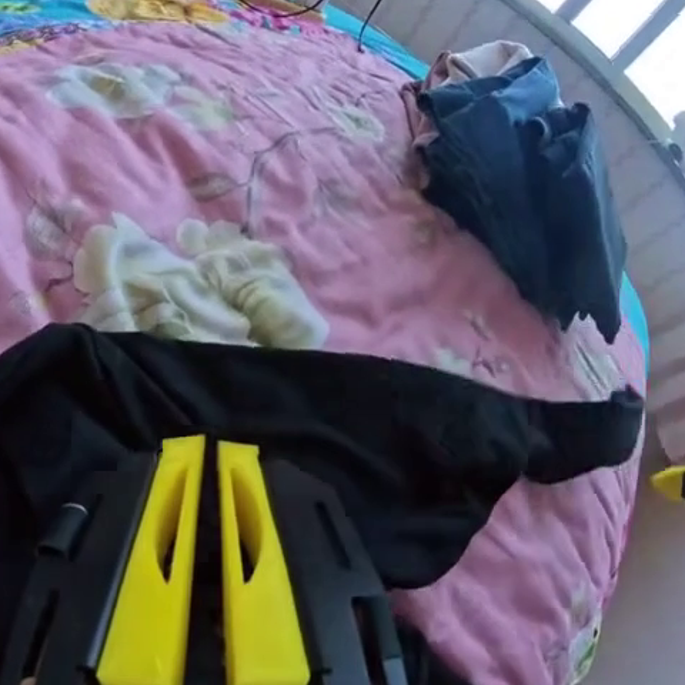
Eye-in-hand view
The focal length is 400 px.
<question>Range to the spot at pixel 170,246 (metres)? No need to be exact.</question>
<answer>0.33</answer>
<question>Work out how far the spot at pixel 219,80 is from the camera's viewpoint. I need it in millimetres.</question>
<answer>519</answer>
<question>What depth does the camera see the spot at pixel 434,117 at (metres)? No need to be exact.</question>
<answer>0.59</answer>
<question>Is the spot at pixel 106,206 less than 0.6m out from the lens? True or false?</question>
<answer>true</answer>
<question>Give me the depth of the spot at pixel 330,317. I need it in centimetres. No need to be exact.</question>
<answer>39</answer>
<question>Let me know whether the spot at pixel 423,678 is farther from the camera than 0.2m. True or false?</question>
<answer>true</answer>
